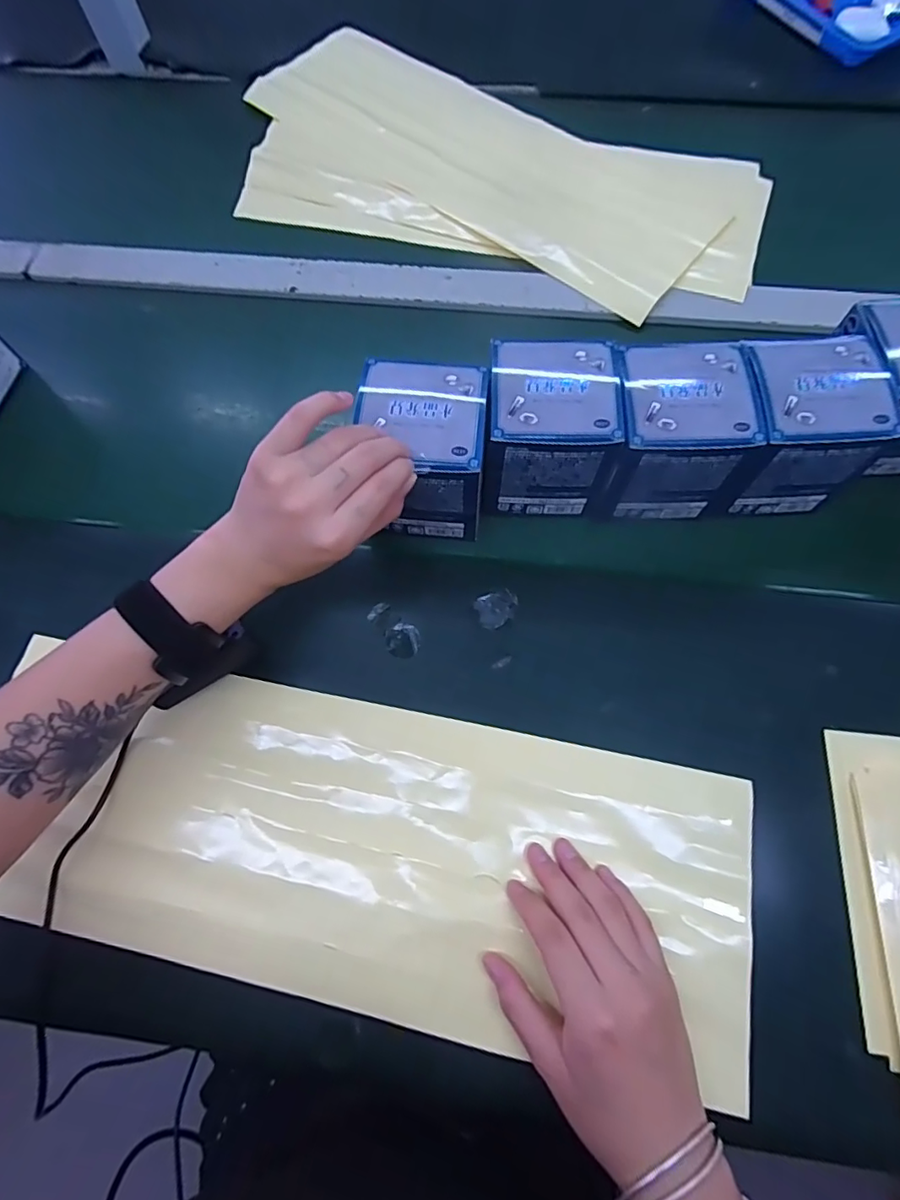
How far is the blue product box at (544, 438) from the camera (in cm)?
37.1
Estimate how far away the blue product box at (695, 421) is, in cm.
36.9
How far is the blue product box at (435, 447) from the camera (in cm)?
36.8
